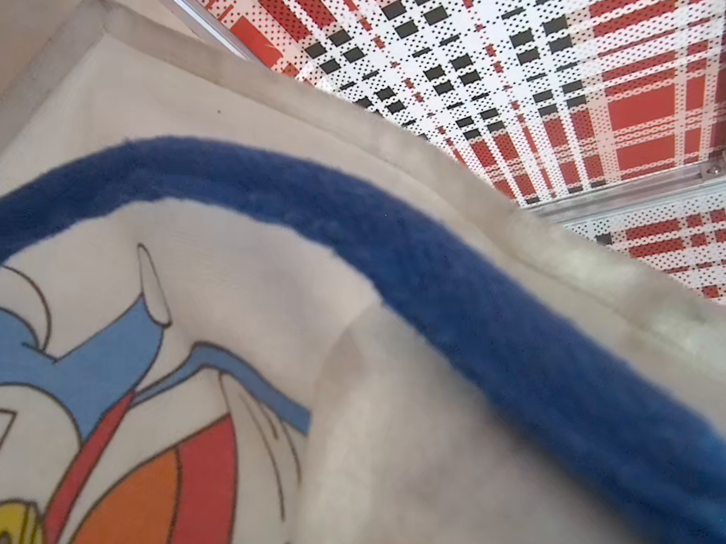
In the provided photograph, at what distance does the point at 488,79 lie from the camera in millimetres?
636

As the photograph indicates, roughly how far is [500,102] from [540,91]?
0.159ft

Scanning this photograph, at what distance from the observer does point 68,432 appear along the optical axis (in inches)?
4.71

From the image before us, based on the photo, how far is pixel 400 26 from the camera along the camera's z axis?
0.550 metres

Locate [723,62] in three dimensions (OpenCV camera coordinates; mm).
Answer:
(417, -228, 624)

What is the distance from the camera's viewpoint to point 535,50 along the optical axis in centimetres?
59.3

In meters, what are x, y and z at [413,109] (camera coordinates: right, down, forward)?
(0.066, -0.210, 0.683)

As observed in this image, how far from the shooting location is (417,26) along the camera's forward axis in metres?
0.551

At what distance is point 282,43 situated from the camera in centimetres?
55.9

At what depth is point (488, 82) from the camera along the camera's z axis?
25.17 inches

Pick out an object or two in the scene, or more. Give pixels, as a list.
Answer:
- blue strap (505, 295)

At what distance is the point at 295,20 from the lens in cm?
53.1
